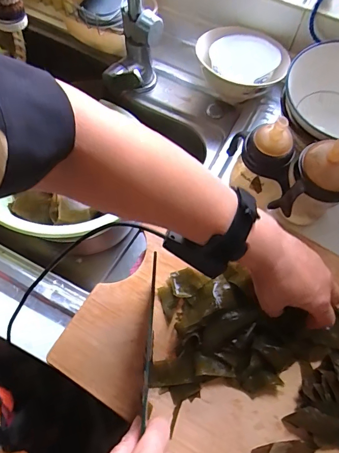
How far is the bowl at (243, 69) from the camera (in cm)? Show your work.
Edges: (198, 60), (291, 60)
Real size ≈ 15.3 cm
Size in the image = 291 − 198 = 93 px
Focal length ≈ 360 px
Depth = focal length × real size ÷ size in the image = 360 × 15.3 ÷ 93 = 59.2 cm
